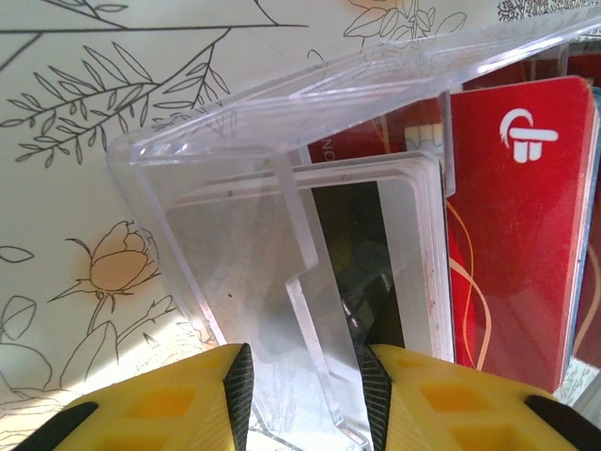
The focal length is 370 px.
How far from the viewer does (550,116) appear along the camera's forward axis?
6.6 centimetres

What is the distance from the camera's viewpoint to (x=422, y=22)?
12.9 cm

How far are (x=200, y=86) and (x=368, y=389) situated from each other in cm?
8.6

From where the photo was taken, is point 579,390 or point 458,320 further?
point 579,390

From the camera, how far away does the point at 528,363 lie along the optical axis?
9.6cm

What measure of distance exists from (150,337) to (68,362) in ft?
0.063

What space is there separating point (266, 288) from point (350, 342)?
2.4 centimetres

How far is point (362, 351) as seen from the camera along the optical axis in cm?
9.1

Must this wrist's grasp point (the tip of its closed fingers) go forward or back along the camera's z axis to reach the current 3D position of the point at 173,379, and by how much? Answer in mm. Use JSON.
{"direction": "back", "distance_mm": 23}

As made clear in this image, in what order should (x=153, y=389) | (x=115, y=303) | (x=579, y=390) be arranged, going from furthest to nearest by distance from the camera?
(x=579, y=390) > (x=115, y=303) > (x=153, y=389)

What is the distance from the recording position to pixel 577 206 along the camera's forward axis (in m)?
0.070

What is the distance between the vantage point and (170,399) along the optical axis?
0.229ft

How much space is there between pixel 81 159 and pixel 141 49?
28 millimetres

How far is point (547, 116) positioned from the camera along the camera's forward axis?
0.066m

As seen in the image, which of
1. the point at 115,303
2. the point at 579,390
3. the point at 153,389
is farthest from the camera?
the point at 579,390

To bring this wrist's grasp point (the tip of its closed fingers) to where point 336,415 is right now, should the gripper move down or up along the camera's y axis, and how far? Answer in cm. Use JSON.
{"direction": "down", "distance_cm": 2.1}

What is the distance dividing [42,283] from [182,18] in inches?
2.66

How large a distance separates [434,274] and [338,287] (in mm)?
20

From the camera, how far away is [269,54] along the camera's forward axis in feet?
0.323

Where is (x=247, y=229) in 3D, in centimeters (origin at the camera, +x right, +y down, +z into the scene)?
(-1.2, 0.1, 7.8)

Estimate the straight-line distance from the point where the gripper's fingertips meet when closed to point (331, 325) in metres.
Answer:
0.015

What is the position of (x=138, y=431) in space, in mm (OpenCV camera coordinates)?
(-26, 32, 56)

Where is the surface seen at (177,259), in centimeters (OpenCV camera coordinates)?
(-3.3, 0.9, 9.5)

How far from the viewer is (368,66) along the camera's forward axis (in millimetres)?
114

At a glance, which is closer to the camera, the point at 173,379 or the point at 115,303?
the point at 173,379

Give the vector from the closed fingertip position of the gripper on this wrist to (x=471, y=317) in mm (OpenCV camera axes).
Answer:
(43, -10, 4)

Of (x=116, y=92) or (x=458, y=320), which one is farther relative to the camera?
(x=458, y=320)
